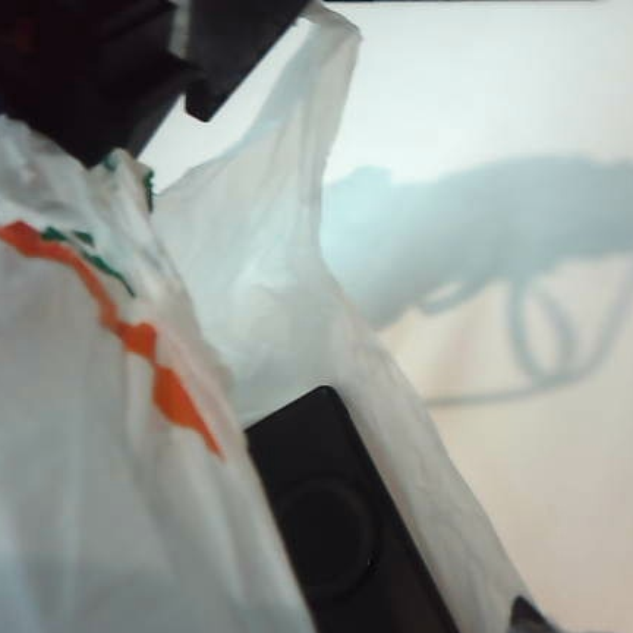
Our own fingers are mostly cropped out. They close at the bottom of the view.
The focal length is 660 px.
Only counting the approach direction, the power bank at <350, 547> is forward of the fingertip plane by 15 centimeters.
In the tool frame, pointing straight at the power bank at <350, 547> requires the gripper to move down.
